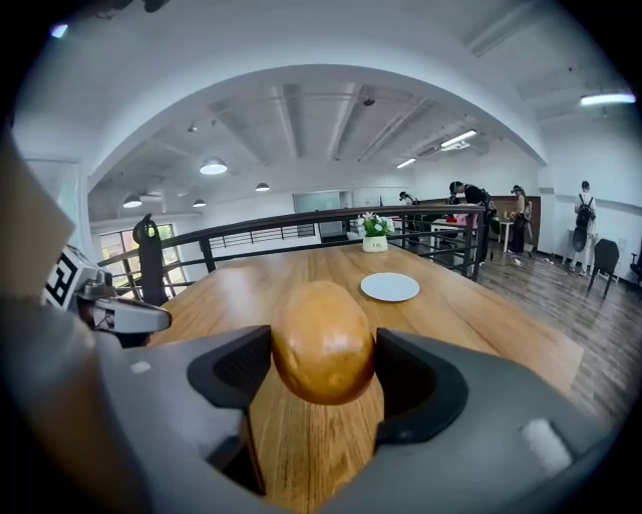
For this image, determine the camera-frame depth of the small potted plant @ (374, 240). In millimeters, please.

roughly 705 millimeters

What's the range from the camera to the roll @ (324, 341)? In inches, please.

roughly 2.7 inches

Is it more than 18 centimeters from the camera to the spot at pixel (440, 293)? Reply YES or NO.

YES

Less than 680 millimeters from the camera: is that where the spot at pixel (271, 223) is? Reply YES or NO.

NO

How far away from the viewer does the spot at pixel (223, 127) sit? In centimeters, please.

roughly 275.3 centimeters

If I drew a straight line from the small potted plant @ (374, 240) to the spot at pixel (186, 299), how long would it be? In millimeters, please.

roughly 813 millimeters

